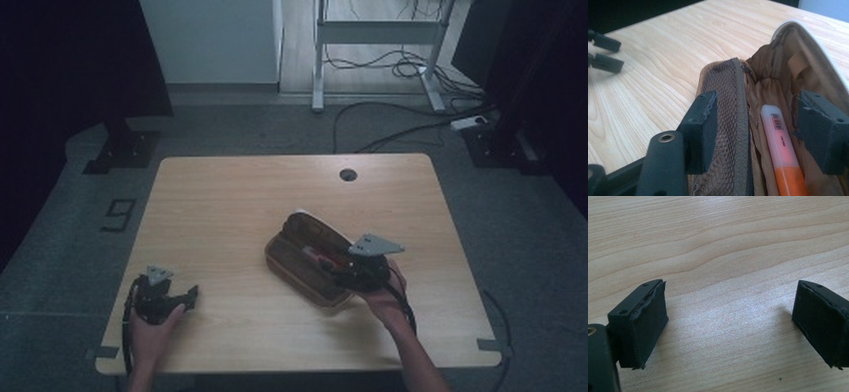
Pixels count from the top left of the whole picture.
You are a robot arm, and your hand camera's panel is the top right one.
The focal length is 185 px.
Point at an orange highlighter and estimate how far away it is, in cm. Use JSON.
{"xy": [783, 158], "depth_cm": 18.1}
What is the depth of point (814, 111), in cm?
8.1
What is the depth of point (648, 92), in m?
0.28
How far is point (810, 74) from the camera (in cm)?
15.7
